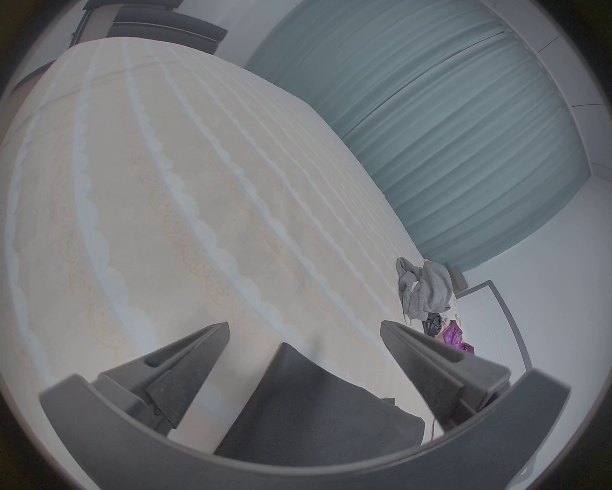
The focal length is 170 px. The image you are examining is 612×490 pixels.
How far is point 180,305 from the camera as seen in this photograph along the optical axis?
8.9 centimetres

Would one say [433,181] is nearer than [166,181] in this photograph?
No

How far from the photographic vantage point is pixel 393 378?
198mm

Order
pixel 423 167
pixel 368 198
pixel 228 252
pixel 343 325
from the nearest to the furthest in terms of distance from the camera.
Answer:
pixel 228 252 < pixel 343 325 < pixel 368 198 < pixel 423 167

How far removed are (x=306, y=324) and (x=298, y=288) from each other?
0.118 ft

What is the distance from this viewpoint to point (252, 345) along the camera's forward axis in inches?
4.26

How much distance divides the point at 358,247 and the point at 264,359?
257mm

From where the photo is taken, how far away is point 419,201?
121.6 centimetres

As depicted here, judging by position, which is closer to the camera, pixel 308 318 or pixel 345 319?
pixel 308 318

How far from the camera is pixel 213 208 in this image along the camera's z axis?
0.14 meters

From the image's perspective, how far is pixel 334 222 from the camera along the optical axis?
0.944ft

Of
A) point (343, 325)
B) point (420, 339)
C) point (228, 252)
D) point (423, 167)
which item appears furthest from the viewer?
point (423, 167)

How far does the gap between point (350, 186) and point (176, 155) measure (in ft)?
1.49

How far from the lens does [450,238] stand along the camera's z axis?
1213mm

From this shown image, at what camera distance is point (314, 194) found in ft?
0.94

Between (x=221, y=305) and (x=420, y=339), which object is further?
(x=221, y=305)

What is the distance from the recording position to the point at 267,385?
0.09 meters

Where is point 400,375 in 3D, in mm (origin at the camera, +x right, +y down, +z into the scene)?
(162, 224, 212)

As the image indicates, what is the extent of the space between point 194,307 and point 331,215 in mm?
250

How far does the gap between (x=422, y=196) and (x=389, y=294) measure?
4.264 ft

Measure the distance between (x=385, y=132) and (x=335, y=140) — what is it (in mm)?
669

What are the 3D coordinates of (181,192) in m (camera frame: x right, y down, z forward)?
(-0.109, -0.046, 0.120)

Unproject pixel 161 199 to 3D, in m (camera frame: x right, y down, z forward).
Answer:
(-0.117, -0.037, 0.105)
